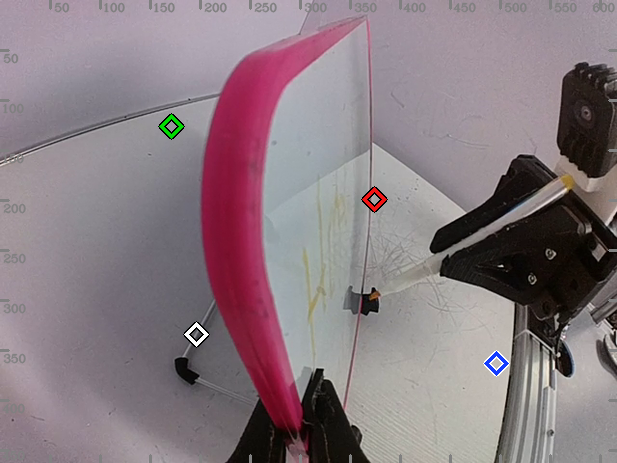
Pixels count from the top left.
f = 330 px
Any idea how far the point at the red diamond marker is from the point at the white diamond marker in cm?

Close to 39.7 centimetres.

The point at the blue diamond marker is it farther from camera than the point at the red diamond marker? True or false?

False

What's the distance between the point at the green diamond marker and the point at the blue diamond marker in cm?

About 62.3 centimetres.

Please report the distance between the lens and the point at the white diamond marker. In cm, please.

I'd say 28.1 centimetres.

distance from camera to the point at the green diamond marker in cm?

49.1 centimetres, roughly.

